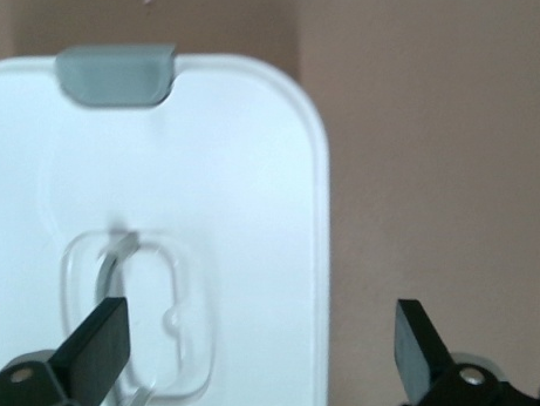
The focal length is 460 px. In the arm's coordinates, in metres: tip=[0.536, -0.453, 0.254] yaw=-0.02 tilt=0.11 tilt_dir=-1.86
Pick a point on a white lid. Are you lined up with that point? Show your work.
White lid: pixel (191, 198)
Spot straight below the gripper: (278, 222)
Error right in the picture ≈ -0.051 m
Error up in the picture ≈ 0.015 m
Picture right, in the arm's axes = (cos(yaw), sin(yaw)) = (cos(-0.02), sin(-0.02)) = (1.000, -0.020)
Picture up, in the arm's axes = (-sin(yaw), cos(yaw)) = (0.020, 1.000)
Move = error right * picture right + error up * picture up = -0.051 * (1.000, -0.020) + 0.015 * (0.020, 1.000) = (-0.051, 0.016) m
Target = tip + move = (0.536, -0.453) + (-0.051, 0.016) = (0.485, -0.437) m
Length of the move = sqrt((-0.051)^2 + 0.016^2) = 0.053 m
Lined up (within 0.02 m)? 0.053 >= 0.02, so no
